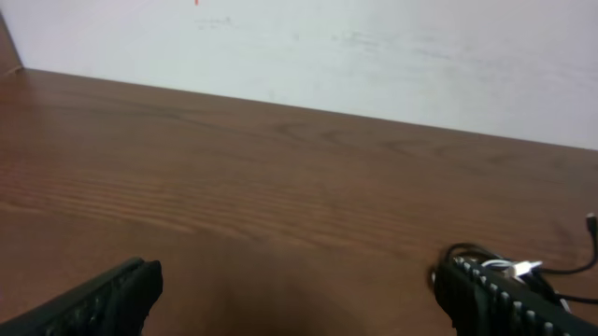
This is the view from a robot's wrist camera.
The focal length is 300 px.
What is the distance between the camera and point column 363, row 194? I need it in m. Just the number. 0.421
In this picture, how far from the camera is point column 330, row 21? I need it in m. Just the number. 0.526
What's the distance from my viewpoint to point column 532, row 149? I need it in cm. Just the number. 61.0
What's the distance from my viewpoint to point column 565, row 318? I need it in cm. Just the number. 6.0
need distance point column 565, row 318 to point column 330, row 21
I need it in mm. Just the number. 546
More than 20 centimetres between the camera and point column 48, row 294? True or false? True
